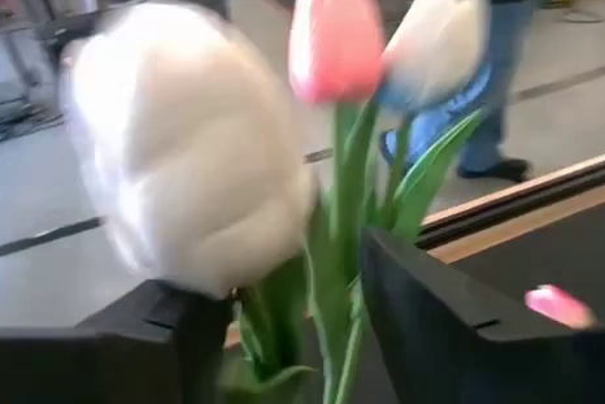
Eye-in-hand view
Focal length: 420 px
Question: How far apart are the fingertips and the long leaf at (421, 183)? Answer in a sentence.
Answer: Measured from the fingertips, the long leaf at (421, 183) is 8.9 centimeters away.

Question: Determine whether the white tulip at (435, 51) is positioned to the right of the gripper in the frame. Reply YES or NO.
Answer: YES

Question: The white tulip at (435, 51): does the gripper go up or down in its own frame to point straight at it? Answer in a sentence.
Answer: To aim directly at the white tulip at (435, 51), the end effector must shift, in its own frame, up.

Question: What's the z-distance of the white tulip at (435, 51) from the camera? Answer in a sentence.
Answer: The white tulip at (435, 51) is at a depth of 14.5 centimeters.

